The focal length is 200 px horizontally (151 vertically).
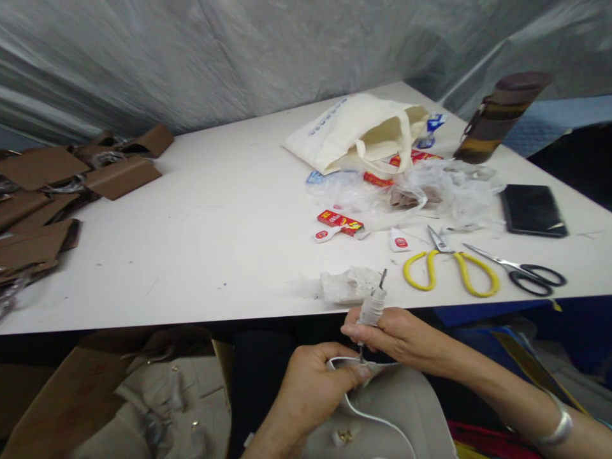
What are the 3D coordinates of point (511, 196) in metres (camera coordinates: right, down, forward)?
(0.414, -0.089, 0.440)

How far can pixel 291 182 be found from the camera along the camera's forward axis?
2.030ft

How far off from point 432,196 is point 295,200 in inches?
12.46

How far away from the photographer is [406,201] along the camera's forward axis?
1.481ft

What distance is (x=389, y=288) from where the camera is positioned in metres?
0.361

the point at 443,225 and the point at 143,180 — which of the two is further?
the point at 143,180

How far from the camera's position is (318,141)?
0.634 metres

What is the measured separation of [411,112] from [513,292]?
630 millimetres

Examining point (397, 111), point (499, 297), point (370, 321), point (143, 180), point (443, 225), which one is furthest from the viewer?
point (143, 180)

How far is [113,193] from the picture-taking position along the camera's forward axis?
73.4cm

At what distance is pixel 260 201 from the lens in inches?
23.20

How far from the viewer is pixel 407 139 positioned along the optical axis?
55.0cm

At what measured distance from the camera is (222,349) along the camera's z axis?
1.572 ft

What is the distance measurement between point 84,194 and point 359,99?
3.681ft

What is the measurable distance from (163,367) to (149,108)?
5.086 ft

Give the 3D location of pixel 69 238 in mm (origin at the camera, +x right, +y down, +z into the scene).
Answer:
(-763, 40, 604)

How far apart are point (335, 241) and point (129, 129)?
1.494 meters

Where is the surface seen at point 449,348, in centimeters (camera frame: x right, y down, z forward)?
(14.4, 16.0, 21.1)

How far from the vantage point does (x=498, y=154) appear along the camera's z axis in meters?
0.545

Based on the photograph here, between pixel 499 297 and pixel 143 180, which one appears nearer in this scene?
pixel 499 297

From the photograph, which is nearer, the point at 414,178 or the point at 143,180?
the point at 414,178

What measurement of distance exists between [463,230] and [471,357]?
30.0cm

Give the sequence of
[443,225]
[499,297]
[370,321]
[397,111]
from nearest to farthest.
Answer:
[370,321]
[499,297]
[443,225]
[397,111]
